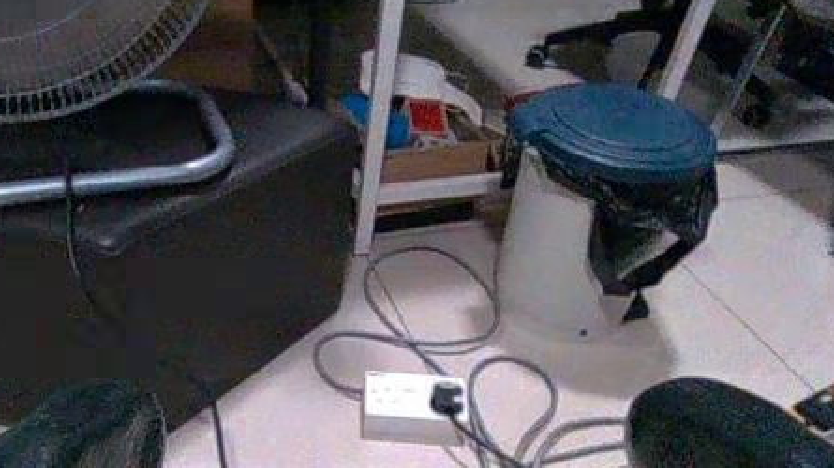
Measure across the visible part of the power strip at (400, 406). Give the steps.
True span ≈ 13.8 cm
Edges: (361, 404), (468, 412)
Span in the image = √((468 − 361)² + (412 − 404)²) = 107 px
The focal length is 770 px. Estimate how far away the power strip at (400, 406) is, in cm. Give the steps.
Depth = focal length × true span ÷ span in the image = 770 × 13.8 ÷ 107 = 99.3 cm
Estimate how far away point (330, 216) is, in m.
1.021
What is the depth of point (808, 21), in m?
1.358
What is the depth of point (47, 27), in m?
0.689
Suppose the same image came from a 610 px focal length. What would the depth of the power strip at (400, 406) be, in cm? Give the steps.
Depth = focal length × true span ÷ span in the image = 610 × 13.8 ÷ 107 = 78.7 cm
